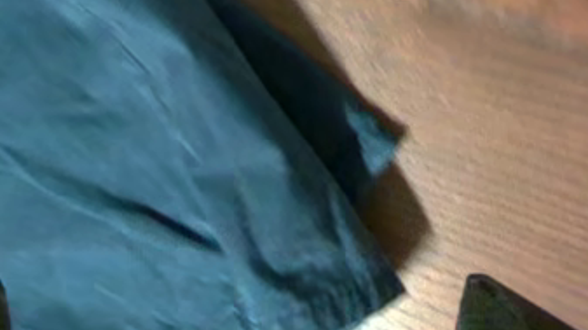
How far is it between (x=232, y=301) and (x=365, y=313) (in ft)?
0.17

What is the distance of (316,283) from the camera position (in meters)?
0.21

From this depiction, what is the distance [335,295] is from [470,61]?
96 millimetres

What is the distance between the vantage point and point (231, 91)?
19.8cm

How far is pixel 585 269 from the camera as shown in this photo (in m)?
0.21

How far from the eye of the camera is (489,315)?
88 mm

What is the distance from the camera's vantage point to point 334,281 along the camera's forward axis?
8.31 inches

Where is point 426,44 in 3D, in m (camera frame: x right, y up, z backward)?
(0.047, 0.043, -0.206)

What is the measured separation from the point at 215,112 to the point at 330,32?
53mm

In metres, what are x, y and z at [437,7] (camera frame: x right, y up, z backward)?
(0.050, 0.056, -0.203)

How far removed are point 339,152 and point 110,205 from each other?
0.311 ft

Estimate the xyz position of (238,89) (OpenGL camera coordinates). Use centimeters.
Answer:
(-2.0, 2.7, -19.9)

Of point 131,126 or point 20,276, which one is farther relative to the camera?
point 20,276

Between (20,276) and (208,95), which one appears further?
(20,276)

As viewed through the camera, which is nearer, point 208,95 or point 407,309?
point 208,95

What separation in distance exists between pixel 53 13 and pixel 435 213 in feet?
0.55

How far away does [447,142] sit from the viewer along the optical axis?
21.2 centimetres

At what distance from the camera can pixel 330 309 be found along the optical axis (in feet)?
0.70

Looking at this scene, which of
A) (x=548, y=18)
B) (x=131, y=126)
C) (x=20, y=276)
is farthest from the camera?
(x=20, y=276)

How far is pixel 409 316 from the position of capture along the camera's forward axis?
22.9cm

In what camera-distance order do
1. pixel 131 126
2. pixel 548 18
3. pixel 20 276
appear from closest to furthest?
1. pixel 548 18
2. pixel 131 126
3. pixel 20 276

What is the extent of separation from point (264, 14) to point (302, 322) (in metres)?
0.12

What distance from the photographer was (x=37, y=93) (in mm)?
222
